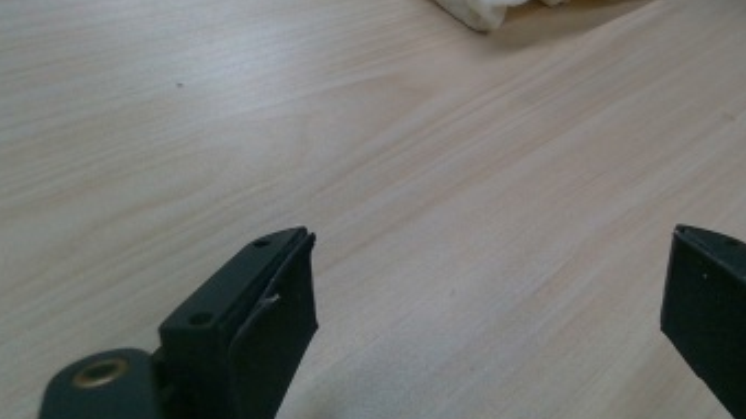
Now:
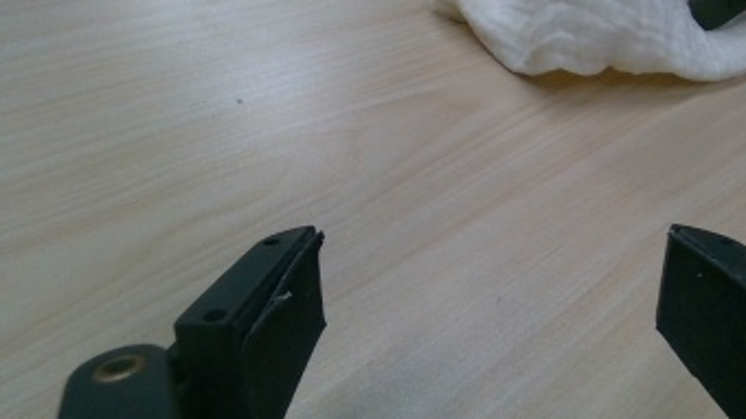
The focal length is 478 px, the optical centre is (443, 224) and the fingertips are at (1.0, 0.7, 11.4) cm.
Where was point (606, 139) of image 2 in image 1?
[567, 123]
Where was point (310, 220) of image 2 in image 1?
[254, 211]
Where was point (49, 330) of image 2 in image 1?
out of view
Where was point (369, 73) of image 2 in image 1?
[321, 56]
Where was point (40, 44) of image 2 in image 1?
out of view
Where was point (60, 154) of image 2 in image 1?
out of view
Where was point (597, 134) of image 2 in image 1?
[559, 120]
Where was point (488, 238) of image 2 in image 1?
[443, 228]
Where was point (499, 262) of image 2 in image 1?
[454, 253]
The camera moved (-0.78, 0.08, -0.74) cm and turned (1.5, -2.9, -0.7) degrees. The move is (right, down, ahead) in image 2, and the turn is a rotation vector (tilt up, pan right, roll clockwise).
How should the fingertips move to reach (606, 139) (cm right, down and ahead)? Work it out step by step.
In image 1: (567, 123)
Lens distortion: small
With the camera's turn undone = (567, 123) rotated by (-1.5, 2.9, 0.7) degrees = (594, 136)
Parallax in x = 594 − 606 = -12 px
Pixels from centre = 594 − 443 = 151 px
Depth = (focal length × move right − pixels from centre × move ahead) / parallax = (478 × (-0.78) − 151 × (-0.74)) / (-12) = (-372.84 − (-111.74)) / (-12) = -261.1 / (-12) = 21.8 cm
Right of the camera = (x − centre x) × depth / focal length = (606 − 443) × 21.8 / 478 = 7.4 cm
Down from the camera = (y − centre y) × depth / focal length = (139 − 224) × 21.8 / 478 = -3.9 cm
Offset = (right, down, depth) − fingertips = (7.4, -3.9, 21.8) − (1.0, 0.7, 11.4) = (6.4, -4.6, 10.4) cm
Between the fingers? no
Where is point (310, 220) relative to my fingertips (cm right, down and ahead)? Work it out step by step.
In image 1: (254, 211)
Lens distortion: small
With the camera's turn undone = (254, 211) rotated by (-1.5, 2.9, 0.7) degrees = (282, 222)
Parallax in x = 282 − 310 = -28 px
Pixels from centre = 282 − 443 = -161 px
Depth = (focal length × move right − pixels from centre × move ahead) / parallax = (478 × (-0.78) − (-161) × (-0.74)) / (-28) = (-372.84 − 119.14) / (-28) = -491.98 / (-28) = 17.6 cm
Right of the camera = (x − centre x) × depth / focal length = (310 − 443) × 17.6 / 478 = -4.9 cm
Down from the camera = (y − centre y) × depth / focal length = (220 − 224) × 17.6 / 478 = -0.1 cm
Offset = (right, down, depth) − fingertips = (-4.9, -0.1, 17.6) − (1.0, 0.7, 11.4) = (-5.9, -0.8, 6.2) cm
Between the fingers? no
